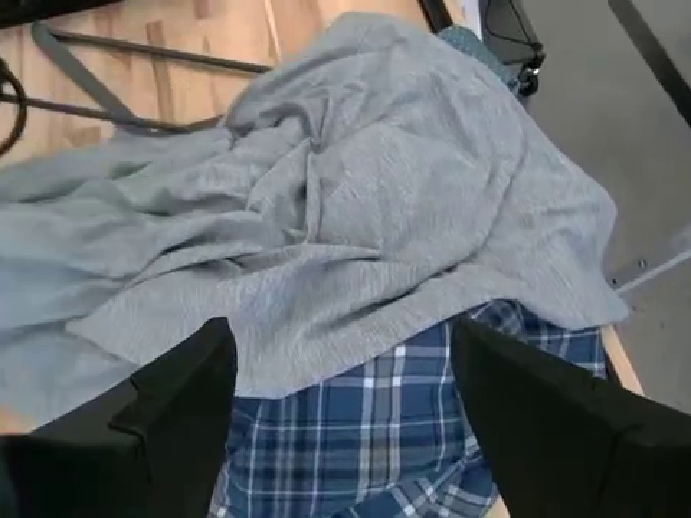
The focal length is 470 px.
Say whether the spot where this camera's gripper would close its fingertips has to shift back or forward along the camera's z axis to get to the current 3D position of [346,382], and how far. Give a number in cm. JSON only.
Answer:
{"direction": "forward", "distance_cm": 15.6}

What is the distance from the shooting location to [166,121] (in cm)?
51.0

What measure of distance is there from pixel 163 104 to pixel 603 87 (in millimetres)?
1422

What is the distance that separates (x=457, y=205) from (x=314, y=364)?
0.21 metres

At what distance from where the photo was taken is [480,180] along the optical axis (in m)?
0.42

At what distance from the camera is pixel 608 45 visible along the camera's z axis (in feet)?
5.04

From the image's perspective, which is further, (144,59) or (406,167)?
(144,59)

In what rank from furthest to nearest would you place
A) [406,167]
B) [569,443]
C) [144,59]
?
[144,59] > [406,167] > [569,443]

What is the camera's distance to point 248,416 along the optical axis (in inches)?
10.61

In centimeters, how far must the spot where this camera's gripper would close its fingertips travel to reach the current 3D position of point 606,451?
5.8

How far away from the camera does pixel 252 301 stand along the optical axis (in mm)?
278

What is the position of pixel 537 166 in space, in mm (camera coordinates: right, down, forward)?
(180, -88, 456)

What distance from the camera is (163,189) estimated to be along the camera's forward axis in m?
0.36

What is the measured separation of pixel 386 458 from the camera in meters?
0.27

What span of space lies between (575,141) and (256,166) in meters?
1.30

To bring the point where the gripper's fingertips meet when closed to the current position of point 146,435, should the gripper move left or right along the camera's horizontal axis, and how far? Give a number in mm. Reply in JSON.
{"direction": "left", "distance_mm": 25}

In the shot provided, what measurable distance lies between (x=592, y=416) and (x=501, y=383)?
2.1cm

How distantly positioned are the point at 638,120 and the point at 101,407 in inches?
66.88

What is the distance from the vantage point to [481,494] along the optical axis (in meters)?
0.31

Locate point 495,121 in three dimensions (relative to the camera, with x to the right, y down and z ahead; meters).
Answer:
(0.144, -0.133, 0.463)

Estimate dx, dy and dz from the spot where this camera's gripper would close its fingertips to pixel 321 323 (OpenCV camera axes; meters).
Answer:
(-0.015, 0.019, 0.167)

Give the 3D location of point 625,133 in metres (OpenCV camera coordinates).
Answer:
(0.811, -0.367, 1.427)

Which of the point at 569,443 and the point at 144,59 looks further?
the point at 144,59

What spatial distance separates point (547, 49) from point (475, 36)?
46.20 inches

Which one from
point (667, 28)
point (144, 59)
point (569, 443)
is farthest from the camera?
point (667, 28)

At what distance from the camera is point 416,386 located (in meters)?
0.27

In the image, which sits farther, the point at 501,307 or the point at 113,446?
the point at 501,307
